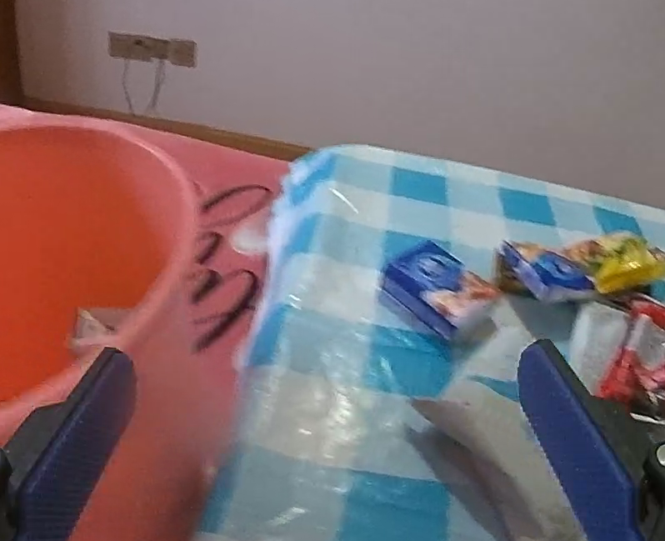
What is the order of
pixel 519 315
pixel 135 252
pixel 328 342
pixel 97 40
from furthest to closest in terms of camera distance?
pixel 97 40
pixel 519 315
pixel 328 342
pixel 135 252

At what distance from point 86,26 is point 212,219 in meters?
1.43

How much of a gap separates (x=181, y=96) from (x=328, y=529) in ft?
5.41

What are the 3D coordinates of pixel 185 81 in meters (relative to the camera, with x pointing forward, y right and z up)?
(1.590, -0.499, 0.629)

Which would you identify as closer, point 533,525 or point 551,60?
point 533,525

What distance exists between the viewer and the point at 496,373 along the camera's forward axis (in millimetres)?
279

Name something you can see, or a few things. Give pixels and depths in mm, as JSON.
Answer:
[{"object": "red-white wrapper", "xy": [651, 376], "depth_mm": 287}, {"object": "blue packet", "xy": [438, 288], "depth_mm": 345}, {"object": "yellow wrapper", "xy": [626, 255], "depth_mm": 358}, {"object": "blue-orange wrapper", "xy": [542, 272], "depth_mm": 361}]

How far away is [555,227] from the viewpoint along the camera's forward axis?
471mm

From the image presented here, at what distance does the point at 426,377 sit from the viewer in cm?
31.9

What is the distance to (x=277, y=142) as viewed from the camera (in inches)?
65.56

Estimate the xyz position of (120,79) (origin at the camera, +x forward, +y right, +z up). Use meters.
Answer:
(1.630, -0.765, 0.669)

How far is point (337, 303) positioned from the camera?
361 mm

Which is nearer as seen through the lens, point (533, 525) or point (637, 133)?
point (533, 525)

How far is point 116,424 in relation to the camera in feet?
0.33

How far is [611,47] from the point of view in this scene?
1.23m

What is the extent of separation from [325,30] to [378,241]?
1.19m

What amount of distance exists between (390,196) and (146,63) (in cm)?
144.9

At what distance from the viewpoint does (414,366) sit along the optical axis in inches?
12.81
